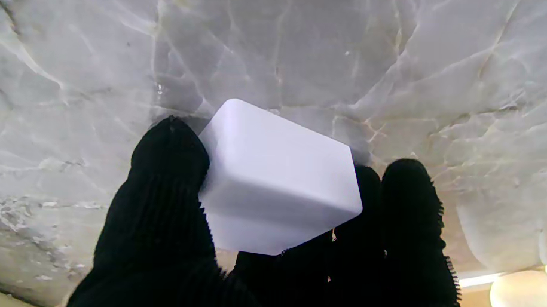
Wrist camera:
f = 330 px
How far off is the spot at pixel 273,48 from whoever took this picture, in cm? Approximately 9.4 centimeters.
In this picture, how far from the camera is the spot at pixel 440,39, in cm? Approximately 9.4 centimeters.
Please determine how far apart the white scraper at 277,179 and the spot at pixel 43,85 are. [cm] Approximately 7.7 centimeters.
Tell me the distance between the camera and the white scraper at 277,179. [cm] Approximately 9.3 centimeters.
